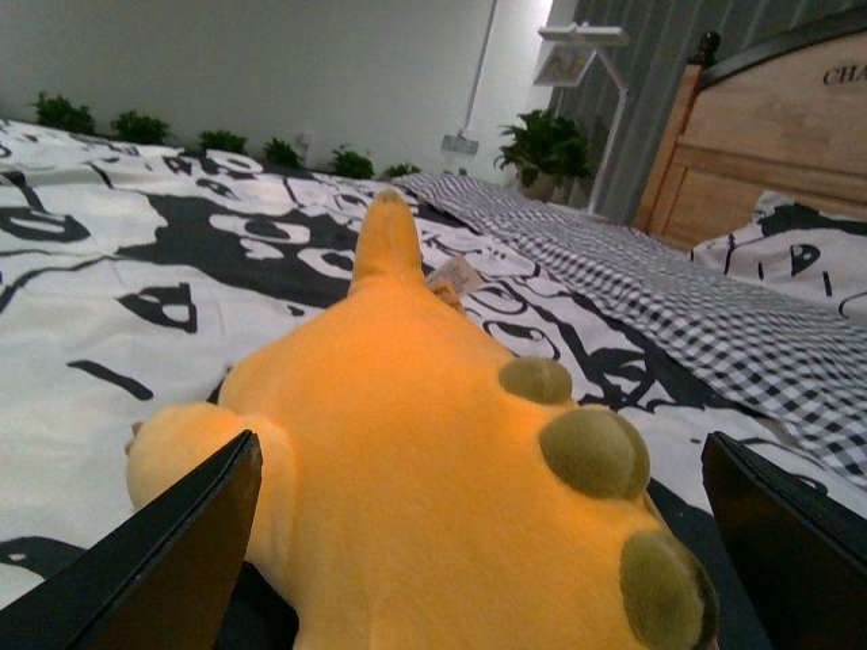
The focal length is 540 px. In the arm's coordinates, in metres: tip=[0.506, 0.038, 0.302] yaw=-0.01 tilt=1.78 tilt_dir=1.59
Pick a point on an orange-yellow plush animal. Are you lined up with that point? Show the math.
Orange-yellow plush animal: pixel (405, 446)
Going straight down, the gripper lands at: (447, 587)
Gap right in the image ≈ -0.011 m
Gap up in the image ≈ 0.032 m
Image right, in the arm's axes = (cos(yaw), sin(yaw)) = (cos(-0.01), sin(-0.01)) = (1.000, -0.010)
Image up, in the arm's axes = (-sin(yaw), cos(yaw)) = (0.010, 1.000)
Move = gap right * image right + gap up * image up = -0.011 * (1.000, -0.010) + 0.032 * (0.010, 1.000) = (-0.011, 0.032) m
Target = tip + move = (0.506, 0.038) + (-0.011, 0.032) = (0.495, 0.070) m
Distance to move = sqrt((-0.011)^2 + 0.032^2) = 0.034 m
Lined up (within 0.02 m)? 0.034 >= 0.02, so no
